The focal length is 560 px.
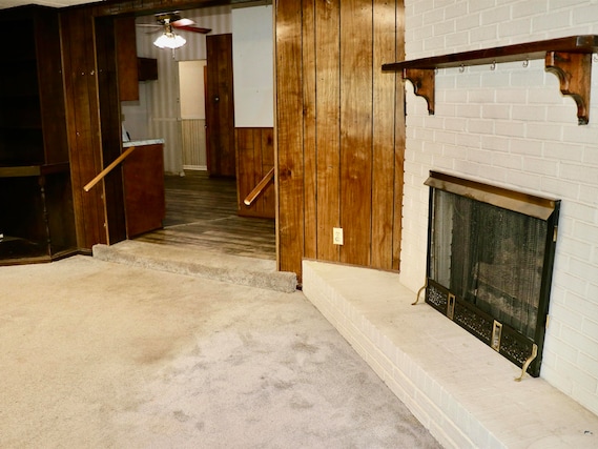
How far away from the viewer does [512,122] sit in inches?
94.3

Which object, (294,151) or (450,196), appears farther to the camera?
(294,151)

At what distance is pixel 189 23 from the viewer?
8483 millimetres

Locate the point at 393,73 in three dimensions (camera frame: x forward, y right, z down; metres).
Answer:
(3.50, 0.59, -0.95)

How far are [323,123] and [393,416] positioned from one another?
2067mm

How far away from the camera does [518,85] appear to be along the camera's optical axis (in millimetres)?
2340

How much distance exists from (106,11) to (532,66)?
12.3ft

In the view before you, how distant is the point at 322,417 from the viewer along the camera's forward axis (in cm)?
246

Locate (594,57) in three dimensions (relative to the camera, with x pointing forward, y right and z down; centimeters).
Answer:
(192, 102, -58)

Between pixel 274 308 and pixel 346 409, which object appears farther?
pixel 274 308

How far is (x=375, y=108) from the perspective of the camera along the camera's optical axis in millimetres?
3613

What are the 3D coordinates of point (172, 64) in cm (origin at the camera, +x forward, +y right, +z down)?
(951, -212, -269)

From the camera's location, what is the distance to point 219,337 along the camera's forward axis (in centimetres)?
335

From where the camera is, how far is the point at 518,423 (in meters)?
1.97

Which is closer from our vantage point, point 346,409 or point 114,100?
point 346,409

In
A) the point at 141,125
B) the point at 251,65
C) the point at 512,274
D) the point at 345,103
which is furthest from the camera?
the point at 141,125

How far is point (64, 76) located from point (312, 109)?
96.5 inches

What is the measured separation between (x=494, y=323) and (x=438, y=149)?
100 centimetres

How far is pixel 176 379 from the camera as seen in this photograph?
9.34 feet

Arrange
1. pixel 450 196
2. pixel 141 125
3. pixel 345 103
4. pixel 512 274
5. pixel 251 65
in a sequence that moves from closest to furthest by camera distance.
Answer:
pixel 512 274
pixel 450 196
pixel 345 103
pixel 251 65
pixel 141 125

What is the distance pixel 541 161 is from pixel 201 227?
4.03 m

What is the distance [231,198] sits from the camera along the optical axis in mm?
7333

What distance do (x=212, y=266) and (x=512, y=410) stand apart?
281 cm
